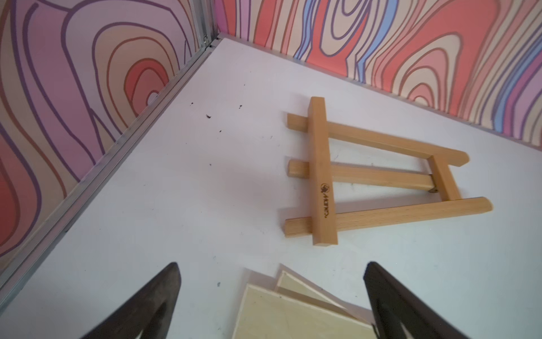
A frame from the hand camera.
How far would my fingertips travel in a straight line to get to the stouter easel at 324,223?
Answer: I'd put it at 12.0 cm.
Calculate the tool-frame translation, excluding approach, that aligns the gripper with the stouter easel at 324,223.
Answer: Shift 5.6 cm to the right and 5.3 cm down.
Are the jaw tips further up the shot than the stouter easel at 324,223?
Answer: No.
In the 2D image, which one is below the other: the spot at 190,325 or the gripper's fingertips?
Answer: The spot at 190,325 appears below the gripper's fingertips in the 2D image.
